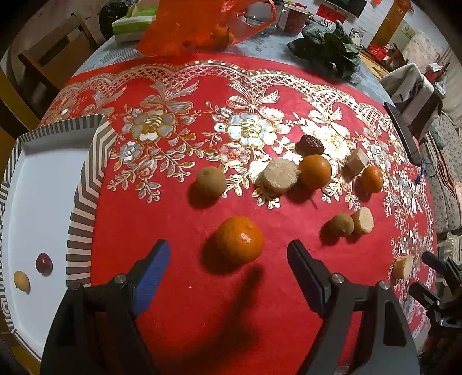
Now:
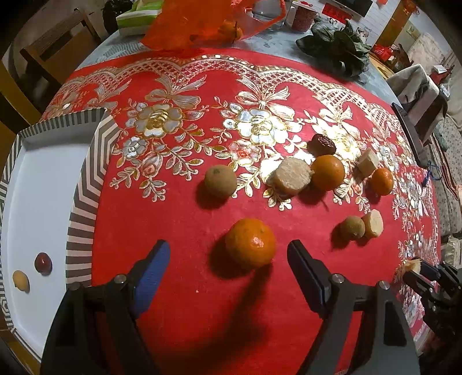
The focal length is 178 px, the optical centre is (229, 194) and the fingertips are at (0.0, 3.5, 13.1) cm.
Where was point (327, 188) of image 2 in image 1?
[314, 187]
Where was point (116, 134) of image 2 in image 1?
[113, 139]
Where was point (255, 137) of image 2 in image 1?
[244, 140]
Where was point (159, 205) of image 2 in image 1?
[154, 206]
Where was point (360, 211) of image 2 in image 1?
[349, 208]
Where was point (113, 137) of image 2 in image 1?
[110, 141]
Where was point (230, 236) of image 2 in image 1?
[219, 233]
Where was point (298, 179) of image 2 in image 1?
[285, 178]
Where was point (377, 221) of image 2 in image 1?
[367, 218]
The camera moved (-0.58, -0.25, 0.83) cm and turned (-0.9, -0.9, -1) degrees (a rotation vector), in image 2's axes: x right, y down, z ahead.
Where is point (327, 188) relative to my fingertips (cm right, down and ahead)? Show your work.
Same point in image 1: (314, 187)
Lens distortion: too large to triangulate
Depth ≈ 13.8 cm
Right of the camera ≈ 8.5 cm
Down from the camera ≈ -0.5 cm
From the fingertips = (right, down, depth) - fingertips = (8.5, -0.5, 13.8) - (0.0, 3.5, 13.1) = (8.5, -4.0, 0.7) cm
Is that point where the fingertips would close? no
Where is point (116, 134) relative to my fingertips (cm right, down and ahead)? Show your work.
Same point in image 1: (113, 139)
Lens distortion: too large to triangulate
Depth ≈ 14.6 cm
Right of the camera ≈ -11.5 cm
Down from the camera ≈ -6.1 cm
From the fingertips = (right, down, depth) - fingertips = (-11.5, -6.1, 14.6) - (0.0, 3.5, 13.1) = (-11.5, -9.6, 1.5) cm
Is that point where the fingertips would close? no
